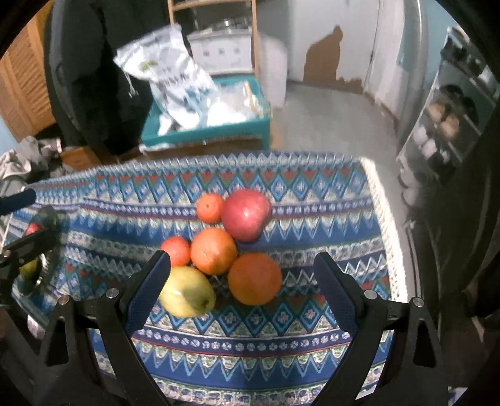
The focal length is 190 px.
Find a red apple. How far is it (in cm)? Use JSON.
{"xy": [247, 210], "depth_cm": 24.0}
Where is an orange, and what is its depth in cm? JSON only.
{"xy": [254, 276], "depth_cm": 20.5}
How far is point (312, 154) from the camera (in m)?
0.337
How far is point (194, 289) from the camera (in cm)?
20.0
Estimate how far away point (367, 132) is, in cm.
96.7
